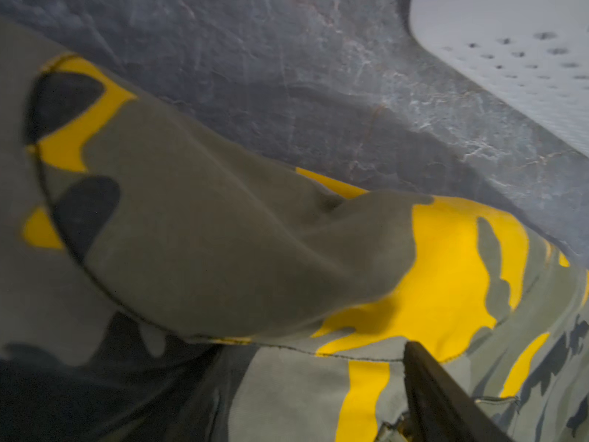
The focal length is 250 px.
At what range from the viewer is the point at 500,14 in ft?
0.269

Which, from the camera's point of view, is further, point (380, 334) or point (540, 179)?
point (540, 179)

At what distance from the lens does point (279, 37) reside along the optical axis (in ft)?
0.354

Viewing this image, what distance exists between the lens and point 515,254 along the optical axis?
0.129 meters

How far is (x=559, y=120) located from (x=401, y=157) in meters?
0.105

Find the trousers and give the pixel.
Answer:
[222, 249]

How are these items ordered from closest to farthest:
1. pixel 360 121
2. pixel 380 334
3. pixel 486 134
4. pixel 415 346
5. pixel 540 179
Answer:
pixel 415 346, pixel 380 334, pixel 360 121, pixel 486 134, pixel 540 179

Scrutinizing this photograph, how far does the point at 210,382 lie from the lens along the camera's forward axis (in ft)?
0.256

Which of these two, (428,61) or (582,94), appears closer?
(582,94)

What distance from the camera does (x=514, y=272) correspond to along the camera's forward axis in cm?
13.3

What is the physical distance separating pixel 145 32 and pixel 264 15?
0.151 ft

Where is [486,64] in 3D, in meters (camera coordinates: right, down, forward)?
(0.094, -0.071, 0.114)

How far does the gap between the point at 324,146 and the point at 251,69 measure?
0.045 m

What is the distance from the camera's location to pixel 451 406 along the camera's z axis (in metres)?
0.062

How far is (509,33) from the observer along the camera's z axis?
86 millimetres

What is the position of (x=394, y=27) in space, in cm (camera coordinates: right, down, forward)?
(5.3, -9.5, 12.5)

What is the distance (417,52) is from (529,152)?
13.7 cm

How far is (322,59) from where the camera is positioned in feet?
0.380
